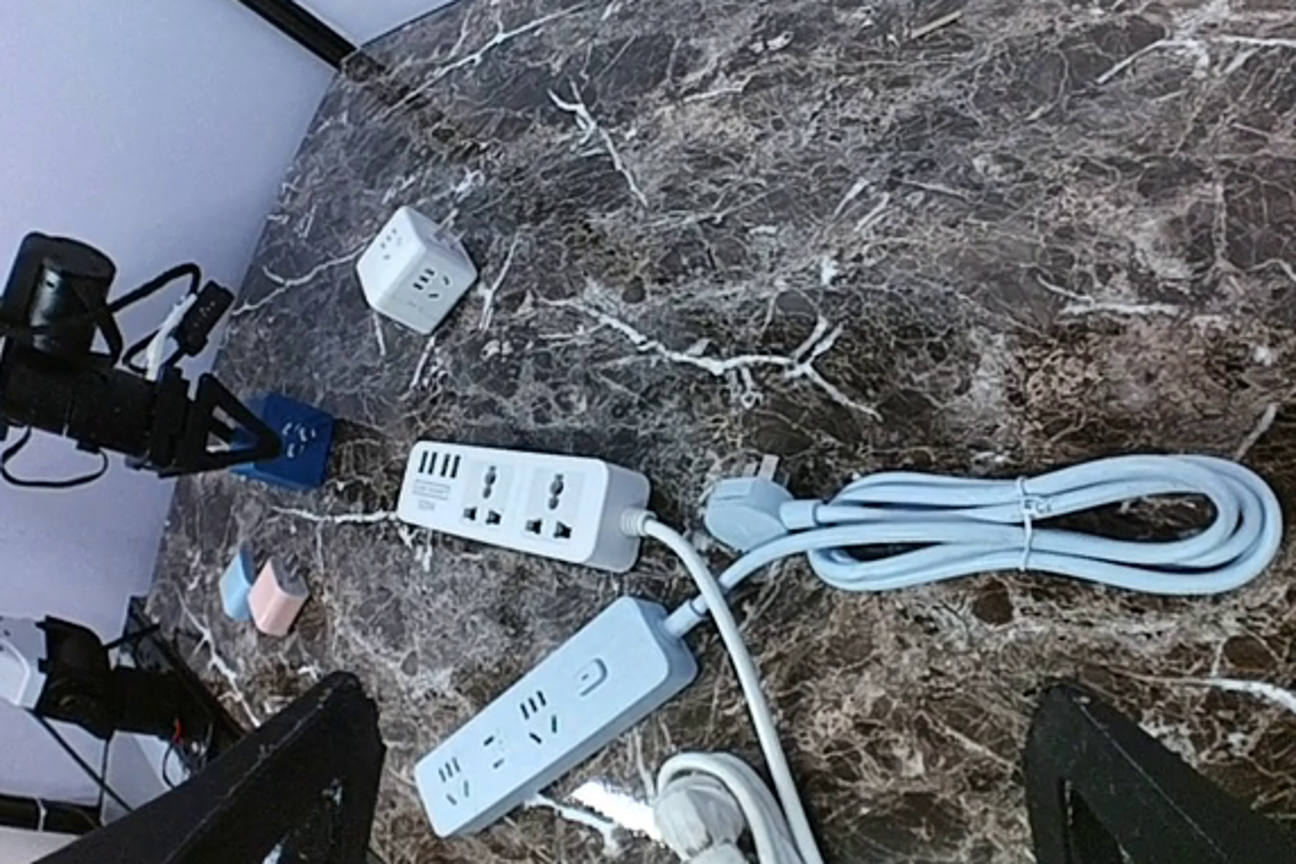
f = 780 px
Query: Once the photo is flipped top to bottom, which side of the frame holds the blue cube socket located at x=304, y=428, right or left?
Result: left
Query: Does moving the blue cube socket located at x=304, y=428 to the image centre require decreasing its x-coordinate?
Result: no
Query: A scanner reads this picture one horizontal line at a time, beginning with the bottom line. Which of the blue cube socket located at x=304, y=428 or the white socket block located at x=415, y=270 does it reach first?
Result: the blue cube socket
